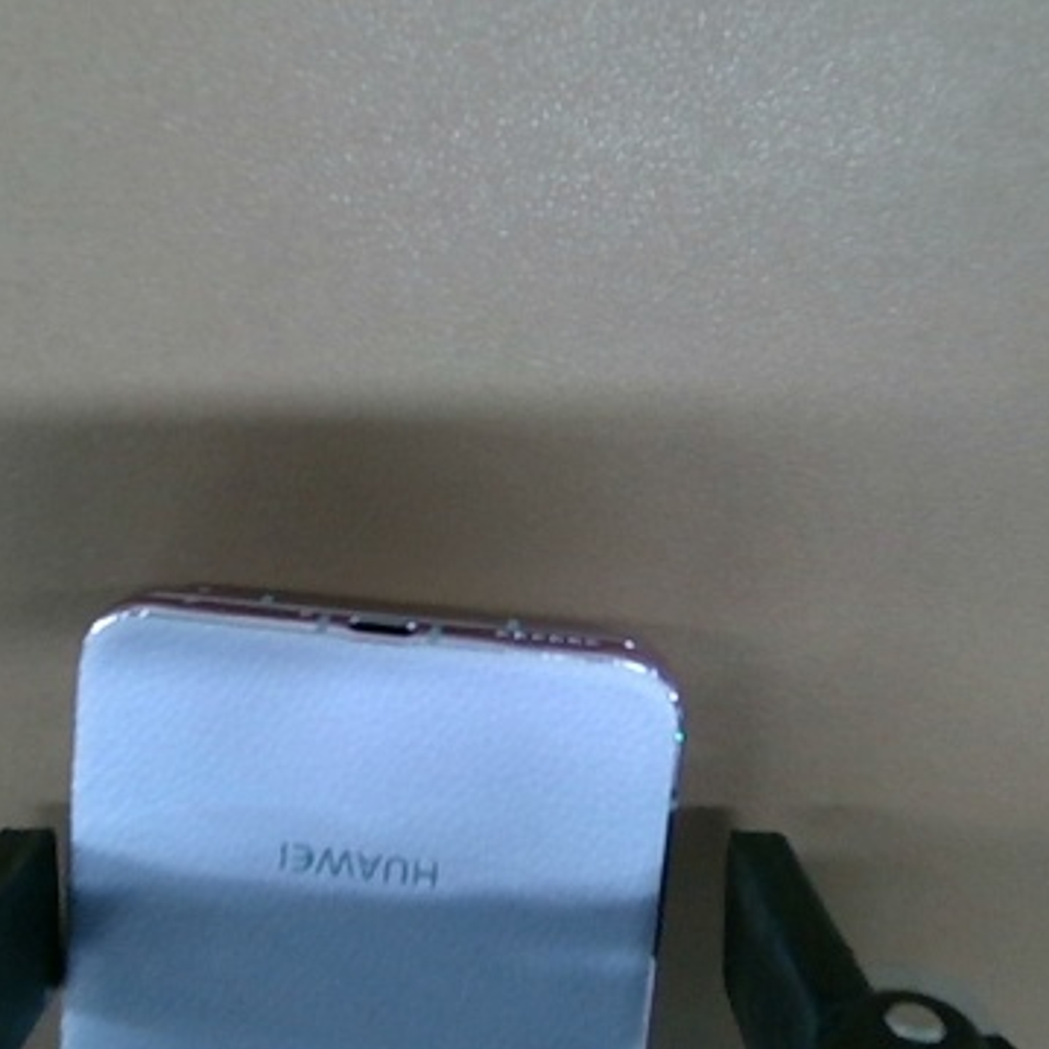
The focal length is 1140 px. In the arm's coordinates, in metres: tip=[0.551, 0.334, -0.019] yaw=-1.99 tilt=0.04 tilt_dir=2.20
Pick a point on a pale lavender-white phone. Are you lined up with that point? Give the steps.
Pale lavender-white phone: pixel (369, 872)
Spot straight below the gripper: (393, 858)
Gap right in the image: about -0.001 m
Gap up in the image: about 0.012 m
Image right, in the arm's axes = (cos(yaw), sin(yaw)) = (cos(-1.99), sin(-1.99)) = (-0.407, -0.913)
Image up, in the arm's axes = (-sin(yaw), cos(yaw)) = (0.913, -0.407)
Move = gap right * image right + gap up * image up = -0.001 * (-0.407, -0.913) + 0.012 * (0.913, -0.407) = (0.011, -0.004) m
Target = tip + move = (0.551, 0.334) + (0.011, -0.004) = (0.562, 0.330) m
Distance to move = sqrt(0.011^2 + (-0.004)^2) = 0.012 m
Lined up (within 0.02 m)? 0.012 < 0.02, so yes
